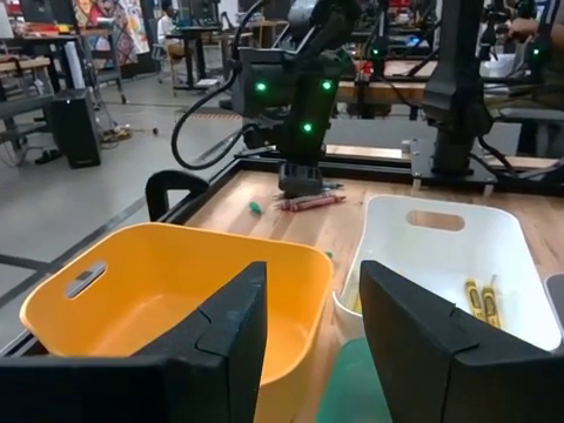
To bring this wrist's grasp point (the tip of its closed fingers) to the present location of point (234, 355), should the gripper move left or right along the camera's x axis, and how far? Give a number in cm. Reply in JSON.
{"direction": "left", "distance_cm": 1.8}

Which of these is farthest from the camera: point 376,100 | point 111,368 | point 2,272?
point 2,272

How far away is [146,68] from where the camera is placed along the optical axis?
555.4 centimetres

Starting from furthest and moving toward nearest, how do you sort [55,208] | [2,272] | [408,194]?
1. [55,208]
2. [2,272]
3. [408,194]

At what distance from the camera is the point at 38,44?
3402 millimetres

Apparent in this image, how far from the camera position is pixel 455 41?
1.741ft

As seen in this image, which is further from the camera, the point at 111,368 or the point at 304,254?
the point at 304,254

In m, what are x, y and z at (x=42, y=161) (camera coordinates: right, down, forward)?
(-2.123, -0.443, 3.354)

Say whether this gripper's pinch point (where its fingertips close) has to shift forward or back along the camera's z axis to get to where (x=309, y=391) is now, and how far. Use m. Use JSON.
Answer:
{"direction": "forward", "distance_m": 0.173}

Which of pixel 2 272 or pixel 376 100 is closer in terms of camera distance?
pixel 376 100

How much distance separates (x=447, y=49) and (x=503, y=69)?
135.8 centimetres

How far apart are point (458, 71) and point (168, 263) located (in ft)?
1.569

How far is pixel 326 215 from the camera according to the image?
545mm

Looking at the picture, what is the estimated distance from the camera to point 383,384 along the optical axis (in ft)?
0.289

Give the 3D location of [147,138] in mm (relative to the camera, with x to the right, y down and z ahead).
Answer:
(-1393, -760, 3936)

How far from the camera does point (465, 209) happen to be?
1.260ft

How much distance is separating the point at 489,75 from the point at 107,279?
71.63 inches

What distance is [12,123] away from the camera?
3.417 meters

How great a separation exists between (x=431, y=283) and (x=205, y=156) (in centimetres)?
314.6

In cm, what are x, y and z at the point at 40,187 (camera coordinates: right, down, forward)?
(-183.0, -18.3, 286.1)

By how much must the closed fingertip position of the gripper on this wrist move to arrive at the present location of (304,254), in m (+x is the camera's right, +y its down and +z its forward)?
(0.009, 0.016, 0.209)

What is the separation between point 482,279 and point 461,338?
0.368 metres

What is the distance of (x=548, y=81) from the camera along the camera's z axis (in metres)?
1.558

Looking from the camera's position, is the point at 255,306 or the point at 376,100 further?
the point at 376,100

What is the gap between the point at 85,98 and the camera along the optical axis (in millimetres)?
3094

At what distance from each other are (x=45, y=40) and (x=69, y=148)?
110.8 centimetres

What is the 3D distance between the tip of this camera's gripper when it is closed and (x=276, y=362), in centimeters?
22.7
